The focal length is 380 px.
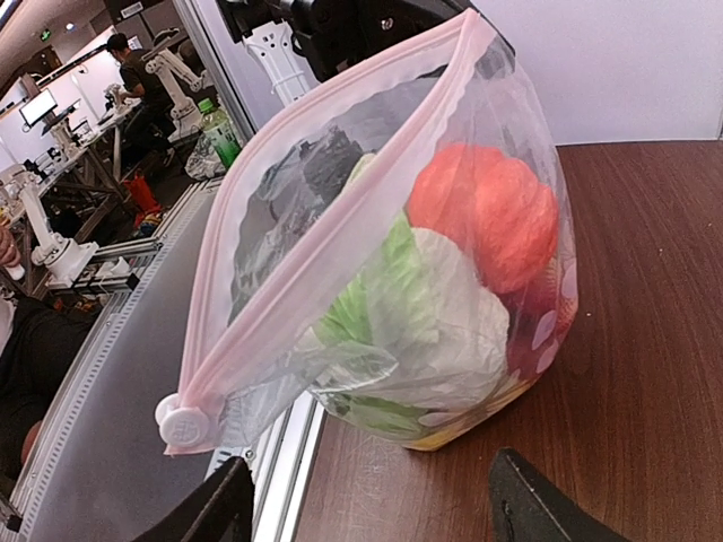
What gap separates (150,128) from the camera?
10.237 feet

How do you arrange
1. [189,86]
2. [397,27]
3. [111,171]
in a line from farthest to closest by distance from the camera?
1. [111,171]
2. [189,86]
3. [397,27]

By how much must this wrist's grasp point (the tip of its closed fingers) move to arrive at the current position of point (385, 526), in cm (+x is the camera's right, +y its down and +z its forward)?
(1.5, 17.9, 20.1)

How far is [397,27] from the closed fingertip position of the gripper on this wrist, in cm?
19.0

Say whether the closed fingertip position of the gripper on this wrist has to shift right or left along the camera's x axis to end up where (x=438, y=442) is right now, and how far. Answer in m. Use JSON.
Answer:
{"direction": "right", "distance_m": 0.058}

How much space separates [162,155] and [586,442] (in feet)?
13.097

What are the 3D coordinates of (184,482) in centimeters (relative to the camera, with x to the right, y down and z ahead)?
(-21.7, 25.5, 37.3)

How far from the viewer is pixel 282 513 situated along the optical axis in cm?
32.5

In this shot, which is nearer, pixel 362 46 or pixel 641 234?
pixel 362 46

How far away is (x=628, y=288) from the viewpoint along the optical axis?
378 millimetres

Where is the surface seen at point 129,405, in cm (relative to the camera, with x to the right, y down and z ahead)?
(-36.0, 20.8, 47.8)

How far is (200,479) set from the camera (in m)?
0.371

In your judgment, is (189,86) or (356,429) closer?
(356,429)

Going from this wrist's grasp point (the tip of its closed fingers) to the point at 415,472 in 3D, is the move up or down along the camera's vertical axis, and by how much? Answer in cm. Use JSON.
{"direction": "down", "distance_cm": 13.7}

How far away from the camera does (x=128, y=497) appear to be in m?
0.369

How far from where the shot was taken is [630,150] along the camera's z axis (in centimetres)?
53.9

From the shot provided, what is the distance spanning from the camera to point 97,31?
9.975 ft

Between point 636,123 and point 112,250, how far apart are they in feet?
3.940

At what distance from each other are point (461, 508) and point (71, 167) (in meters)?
3.509

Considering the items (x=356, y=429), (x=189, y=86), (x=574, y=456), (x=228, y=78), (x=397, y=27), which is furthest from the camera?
(x=189, y=86)

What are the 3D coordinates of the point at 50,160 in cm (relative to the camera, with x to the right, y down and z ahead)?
(-268.4, -91.3, 238.4)

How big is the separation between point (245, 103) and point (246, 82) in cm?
4.7

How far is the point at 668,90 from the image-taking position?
1.637 ft

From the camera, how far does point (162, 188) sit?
3190 millimetres

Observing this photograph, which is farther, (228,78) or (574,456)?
(228,78)

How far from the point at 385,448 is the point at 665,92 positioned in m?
0.746

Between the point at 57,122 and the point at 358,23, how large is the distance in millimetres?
3536
